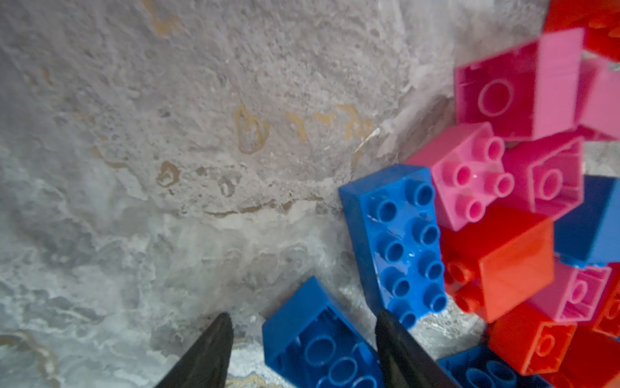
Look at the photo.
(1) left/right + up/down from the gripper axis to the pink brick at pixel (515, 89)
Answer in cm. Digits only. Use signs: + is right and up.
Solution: [8.2, 8.6]
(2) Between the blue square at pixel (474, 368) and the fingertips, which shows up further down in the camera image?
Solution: the blue square at pixel (474, 368)
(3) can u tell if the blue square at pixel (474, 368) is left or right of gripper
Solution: right
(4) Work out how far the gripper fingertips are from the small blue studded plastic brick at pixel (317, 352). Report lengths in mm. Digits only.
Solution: 11
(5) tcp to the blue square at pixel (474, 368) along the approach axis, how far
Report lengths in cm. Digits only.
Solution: 1.4
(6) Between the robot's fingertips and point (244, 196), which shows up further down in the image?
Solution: the robot's fingertips
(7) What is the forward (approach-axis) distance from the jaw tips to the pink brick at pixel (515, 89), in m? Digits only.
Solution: 0.029
